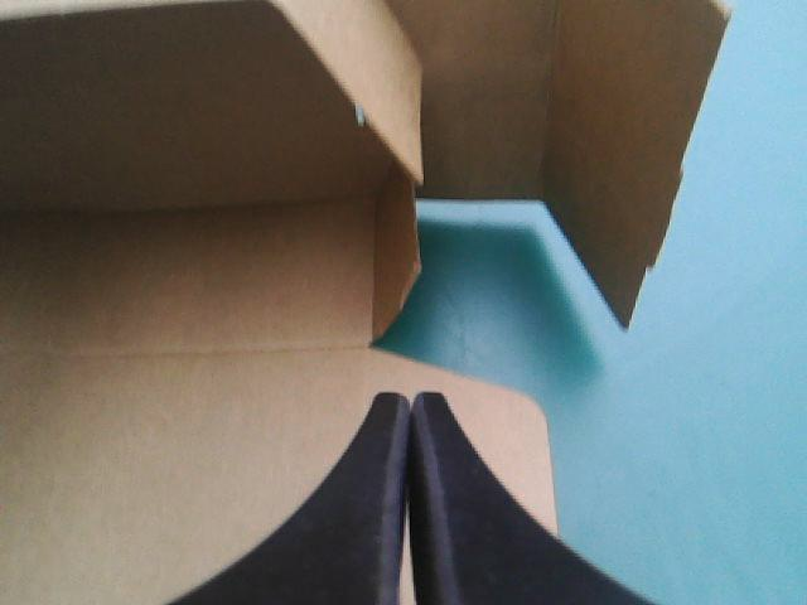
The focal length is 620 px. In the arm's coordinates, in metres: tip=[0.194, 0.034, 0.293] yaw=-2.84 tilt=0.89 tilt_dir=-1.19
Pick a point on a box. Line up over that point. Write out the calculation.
Box: at (286, 236)
Spot straight below the gripper: (441, 559)
Error right in the image ≈ -0.098 m
Error up in the image ≈ 0.190 m
Image right, in the arm's axes = (cos(yaw), sin(yaw)) = (cos(-2.84), sin(-2.84)) = (-0.955, -0.297)
Image up, in the arm's axes = (-sin(yaw), cos(yaw)) = (0.297, -0.955)
Move = error right × image right + error up × image up = -0.098 × (-0.955, -0.297) + 0.190 × (0.297, -0.955) = (0.150, -0.152) m
New position = tip + move = (0.194, 0.034) + (0.150, -0.152) = (0.344, -0.118) m
Length of the move = √(0.150² + (-0.152)²) = 0.214 m
Lined up already (within 0.02 m)? 0.214 ≥ 0.02, so no
